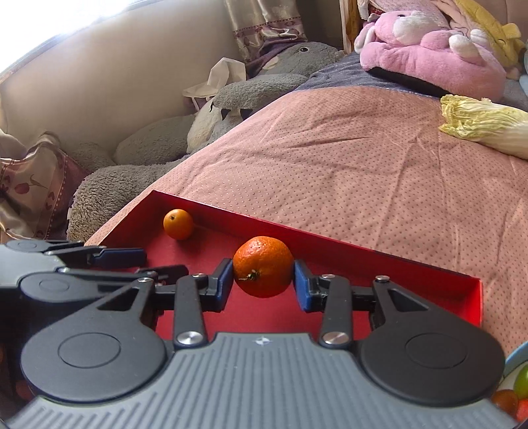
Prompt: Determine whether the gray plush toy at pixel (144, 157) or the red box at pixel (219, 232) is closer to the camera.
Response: Of the gray plush toy at pixel (144, 157) and the red box at pixel (219, 232), the camera is closer to the red box.

